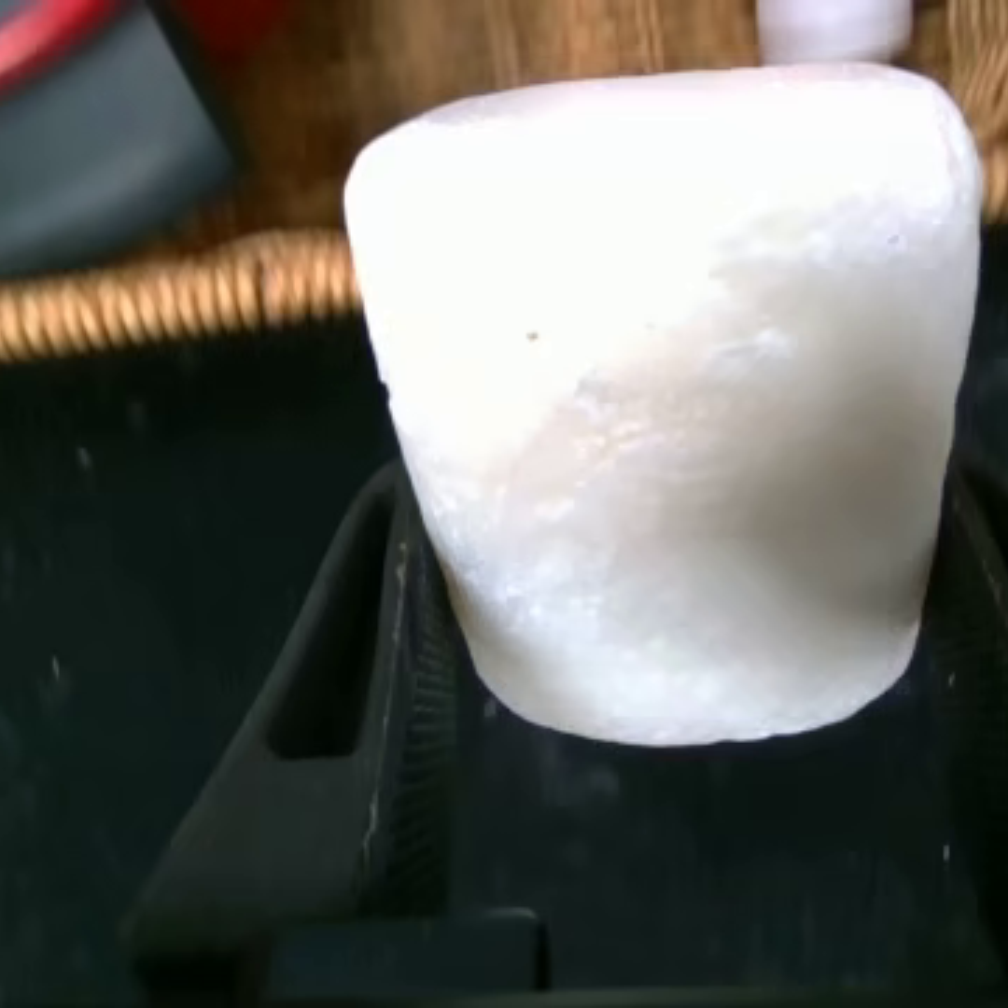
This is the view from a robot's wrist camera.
[request] Suppose the image is mirrored across its horizontal midline. Is the white soap-like block at column 665, row 250 then left or right of centre?
A: right B: left
[reply] A
[request] If the robot kept only the right half of the image, would the white soap-like block at column 665, row 250 still be visible?
A: no B: yes
[reply] B
